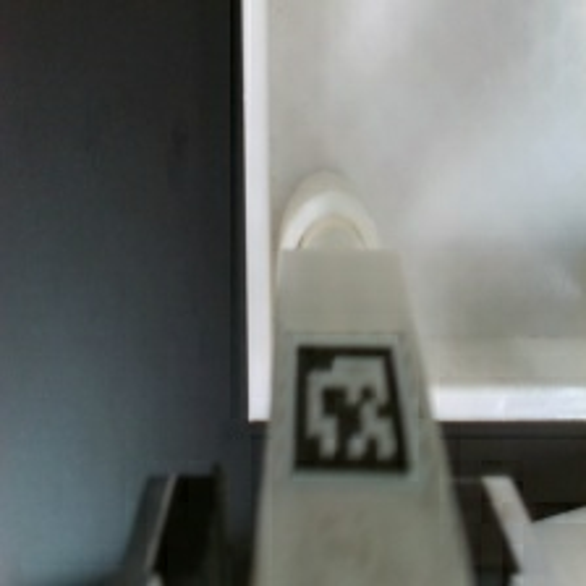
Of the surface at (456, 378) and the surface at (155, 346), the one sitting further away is the surface at (155, 346).
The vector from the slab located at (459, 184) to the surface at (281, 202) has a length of 65 mm.
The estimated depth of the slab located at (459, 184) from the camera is 150 mm.
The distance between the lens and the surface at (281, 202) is 149 mm.
